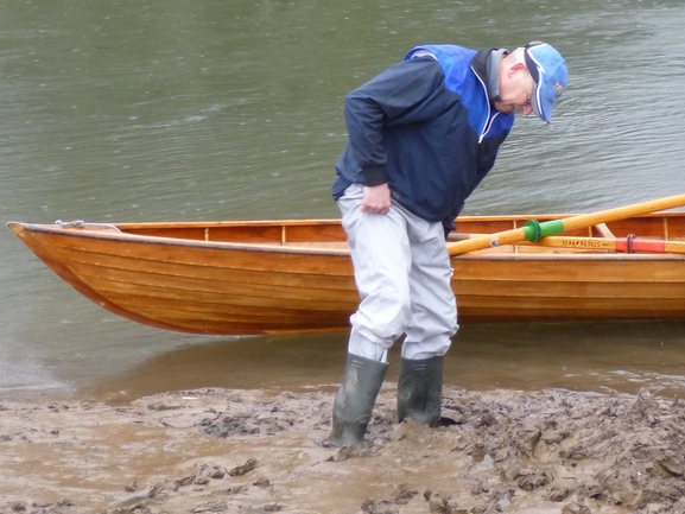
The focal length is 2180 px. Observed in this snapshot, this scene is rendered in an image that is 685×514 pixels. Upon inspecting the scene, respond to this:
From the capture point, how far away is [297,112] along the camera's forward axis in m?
23.4

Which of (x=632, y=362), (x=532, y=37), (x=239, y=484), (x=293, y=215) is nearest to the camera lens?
(x=239, y=484)

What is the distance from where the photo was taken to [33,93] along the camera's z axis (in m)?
26.4

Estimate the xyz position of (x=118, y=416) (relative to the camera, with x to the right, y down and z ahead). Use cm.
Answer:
(-97, 69, 941)

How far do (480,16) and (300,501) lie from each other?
87.8ft

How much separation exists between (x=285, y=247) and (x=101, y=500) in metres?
4.68

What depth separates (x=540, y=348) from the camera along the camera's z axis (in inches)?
476

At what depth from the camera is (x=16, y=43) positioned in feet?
109

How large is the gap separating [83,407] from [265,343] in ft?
8.01

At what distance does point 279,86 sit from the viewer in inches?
1015

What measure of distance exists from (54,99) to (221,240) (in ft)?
43.3

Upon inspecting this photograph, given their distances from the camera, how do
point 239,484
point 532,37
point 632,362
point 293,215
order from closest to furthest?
point 239,484, point 632,362, point 293,215, point 532,37

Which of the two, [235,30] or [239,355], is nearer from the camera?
[239,355]

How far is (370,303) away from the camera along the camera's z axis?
7.59m

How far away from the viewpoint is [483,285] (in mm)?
11795

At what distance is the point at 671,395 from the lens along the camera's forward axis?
10668 millimetres

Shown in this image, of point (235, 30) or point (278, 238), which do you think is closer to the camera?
point (278, 238)

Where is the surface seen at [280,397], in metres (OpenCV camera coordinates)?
(-0.30, 0.68, 10.56)

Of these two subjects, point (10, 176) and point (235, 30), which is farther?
point (235, 30)

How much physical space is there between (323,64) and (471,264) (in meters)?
16.7

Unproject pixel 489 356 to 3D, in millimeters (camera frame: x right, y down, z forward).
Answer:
(803, 544, 11865)

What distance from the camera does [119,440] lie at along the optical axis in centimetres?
846

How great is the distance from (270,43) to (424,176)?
2395 centimetres
